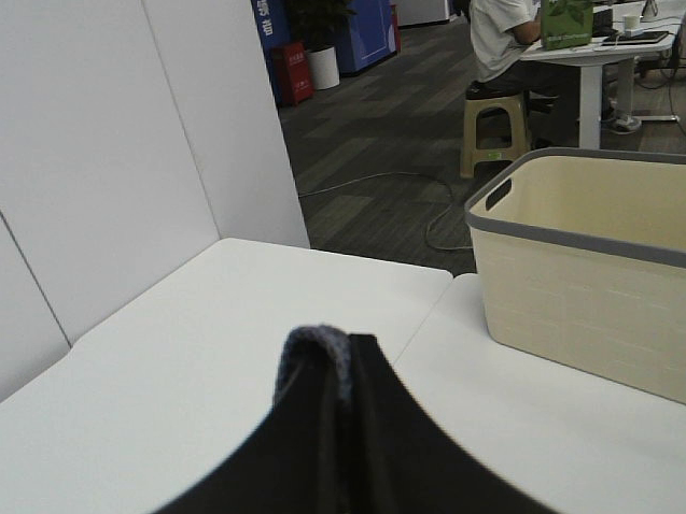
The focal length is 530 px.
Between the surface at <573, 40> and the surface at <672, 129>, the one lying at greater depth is the surface at <672, 129>.
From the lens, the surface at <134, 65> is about one hundred seven centimetres away.
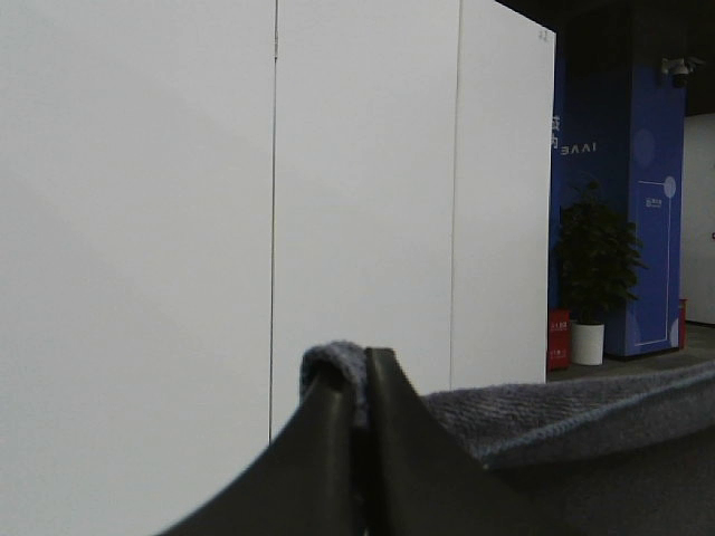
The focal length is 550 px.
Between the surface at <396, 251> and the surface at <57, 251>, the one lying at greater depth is the surface at <396, 251>.
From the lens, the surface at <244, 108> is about ninety-two centimetres away.
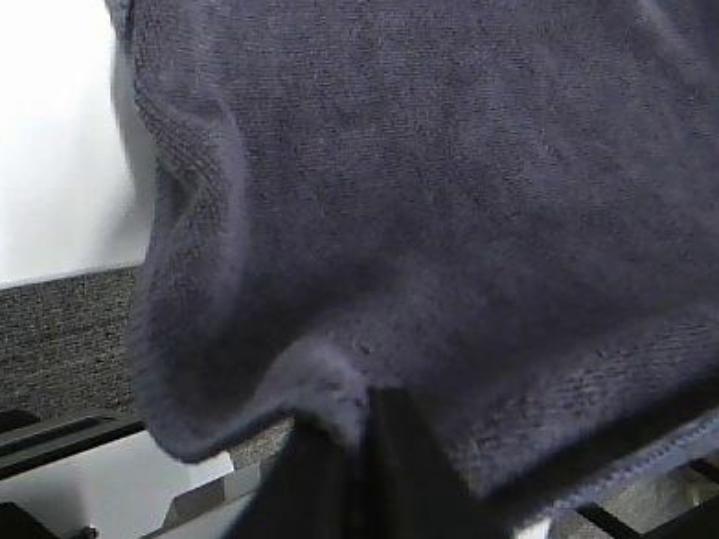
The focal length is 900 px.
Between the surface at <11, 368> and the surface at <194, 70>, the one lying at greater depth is the surface at <11, 368>.
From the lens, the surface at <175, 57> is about twenty centimetres away.
